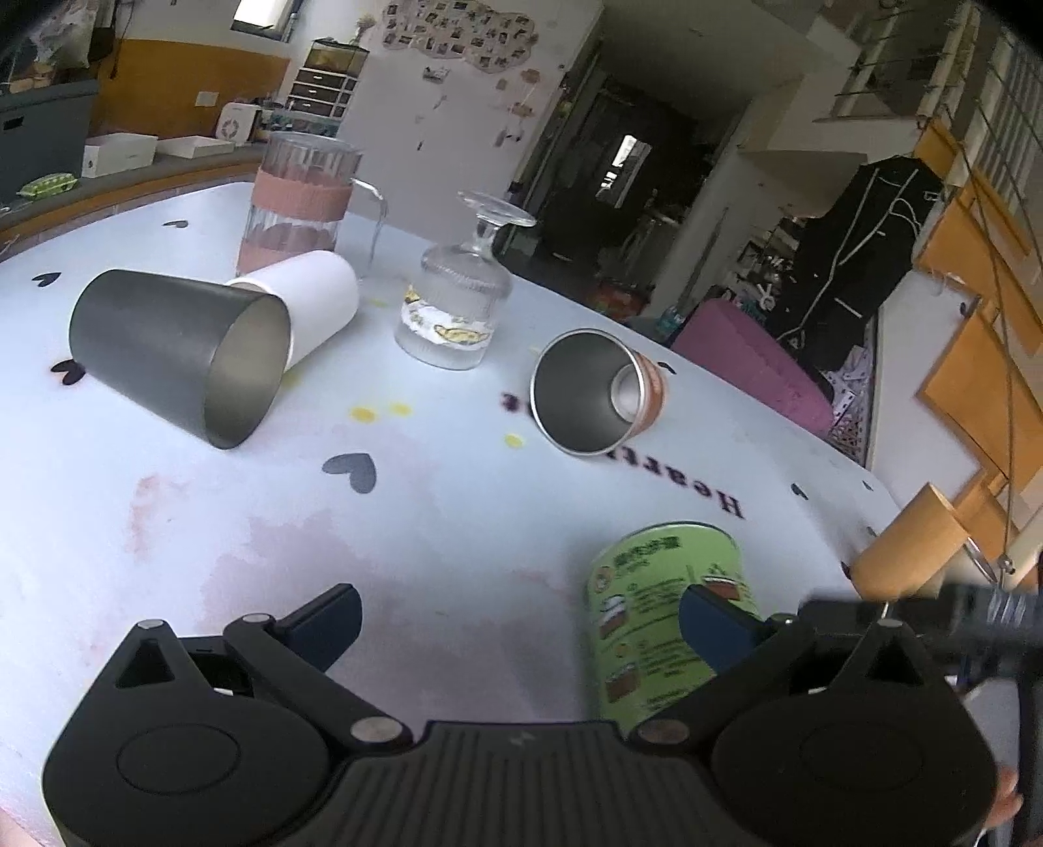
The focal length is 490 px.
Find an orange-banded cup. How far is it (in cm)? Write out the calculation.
Location: (597, 391)
Opposite edges: (558, 448), (626, 344)
Size in the image = √((626 - 558)² + (448 - 344)²) = 124 px
Physical size ≈ 7.9 cm
Distance = focal length × physical size / size in the image = 490 × 7.9 / 124 = 31.2 cm
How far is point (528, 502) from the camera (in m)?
0.258
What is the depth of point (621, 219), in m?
3.815
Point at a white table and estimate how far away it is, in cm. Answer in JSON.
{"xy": [196, 522], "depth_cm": 16.1}
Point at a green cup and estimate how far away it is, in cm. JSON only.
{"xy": [665, 626], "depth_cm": 16.3}
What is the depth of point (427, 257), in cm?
29.6
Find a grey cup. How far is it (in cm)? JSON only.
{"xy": [176, 356], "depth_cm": 14.9}
